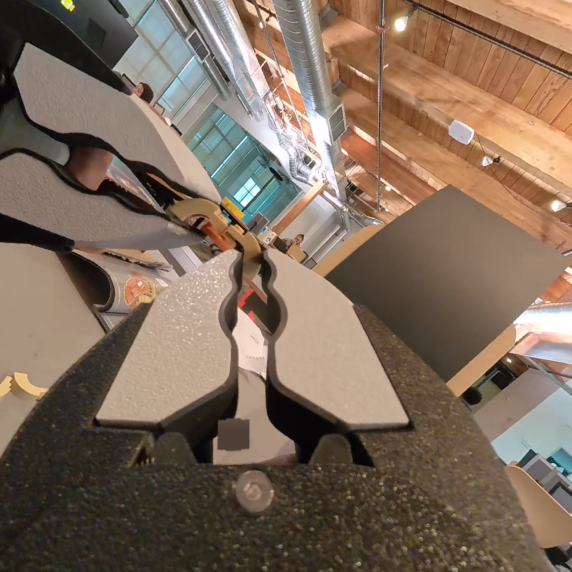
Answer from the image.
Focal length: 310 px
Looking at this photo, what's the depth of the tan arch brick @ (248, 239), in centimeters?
around 13.6 centimeters
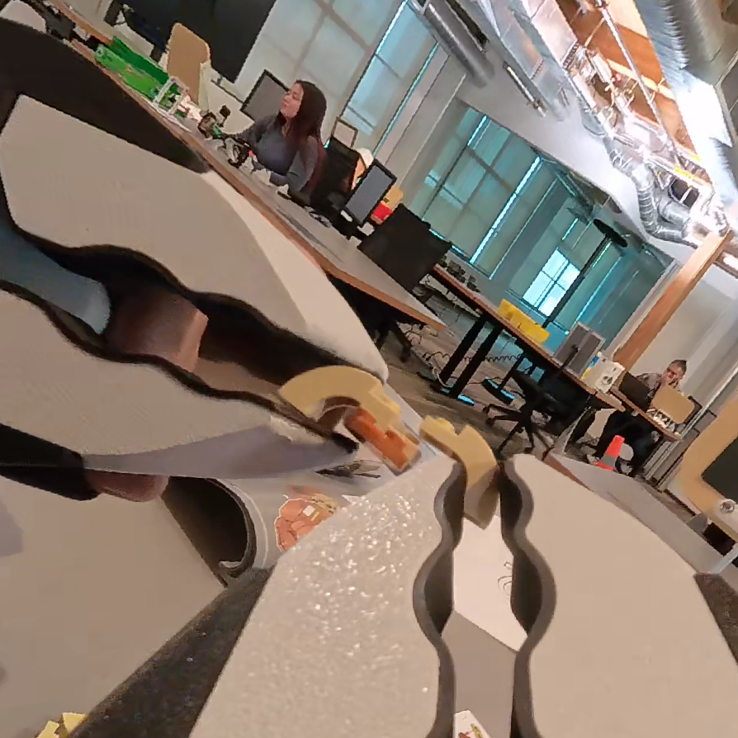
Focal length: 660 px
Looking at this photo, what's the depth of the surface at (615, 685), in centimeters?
around 6.7 centimeters
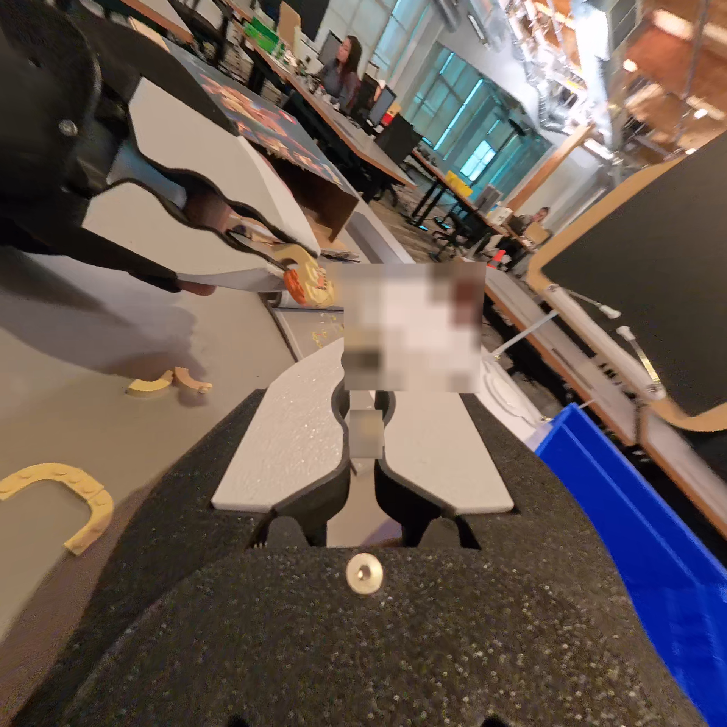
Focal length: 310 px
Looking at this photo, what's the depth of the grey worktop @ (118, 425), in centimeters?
around 17.7 centimeters
